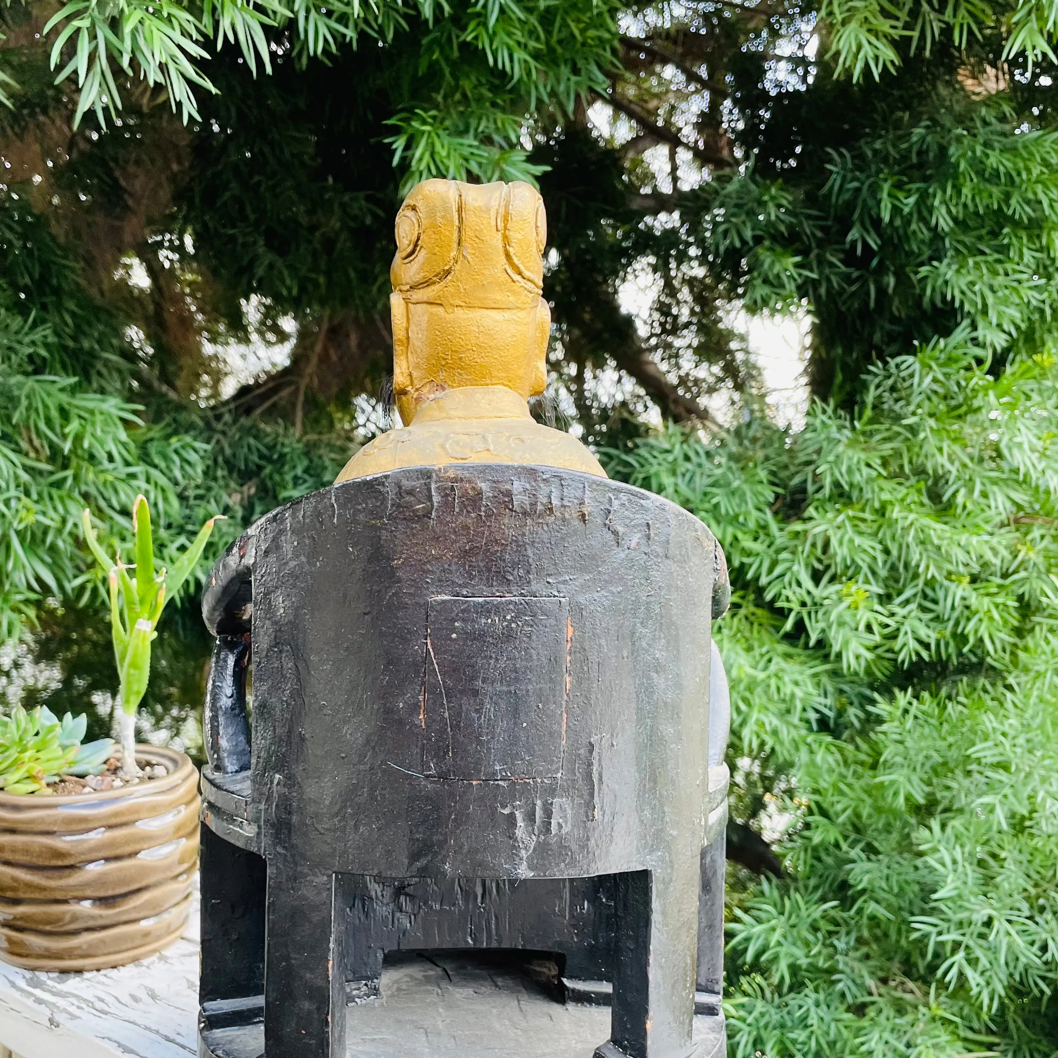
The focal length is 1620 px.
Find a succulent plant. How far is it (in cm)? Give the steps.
Pixel: (139, 610)
Endpoints: (124, 776), (144, 496)
Apparent span = √((144 - 124)² + (776 - 496)²) = 281 px
Physical span ≈ 12.3 cm
Distance = focal length × physical span / apparent span = 1620 × 12.3 / 281 = 70.9 cm
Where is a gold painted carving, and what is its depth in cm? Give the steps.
Pixel: (470, 333)
Endpoints: (468, 461), (470, 184)
Apparent span = √((470 - 468)² + (461 - 184)²) = 277 px
Physical span ≈ 10.1 cm
Distance = focal length × physical span / apparent span = 1620 × 10.1 / 277 = 59.1 cm
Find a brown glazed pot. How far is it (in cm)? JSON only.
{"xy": [88, 870], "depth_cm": 66.9}
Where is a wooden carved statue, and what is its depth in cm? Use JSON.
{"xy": [464, 793], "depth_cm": 48.2}
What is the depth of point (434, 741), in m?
0.483
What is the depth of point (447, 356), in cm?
59.2
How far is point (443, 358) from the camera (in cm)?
59.3
